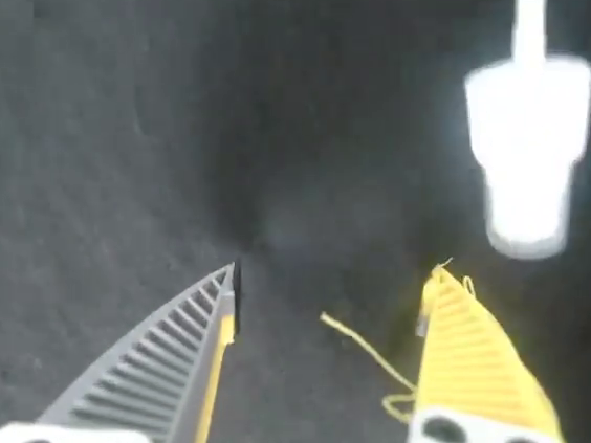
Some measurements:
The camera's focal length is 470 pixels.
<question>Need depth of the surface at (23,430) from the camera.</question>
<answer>~7.3 centimetres</answer>
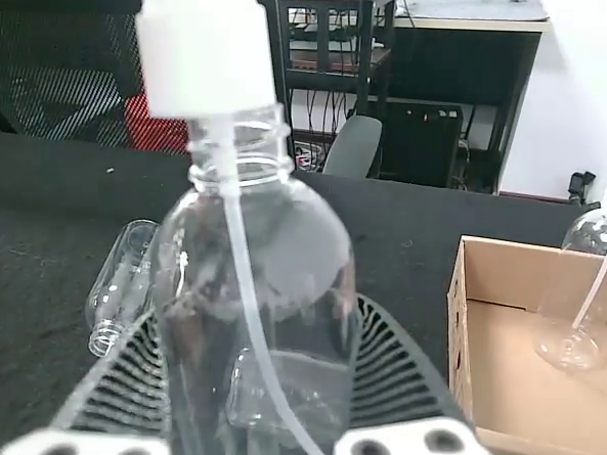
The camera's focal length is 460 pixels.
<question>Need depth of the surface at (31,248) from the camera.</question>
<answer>~38.2 centimetres</answer>
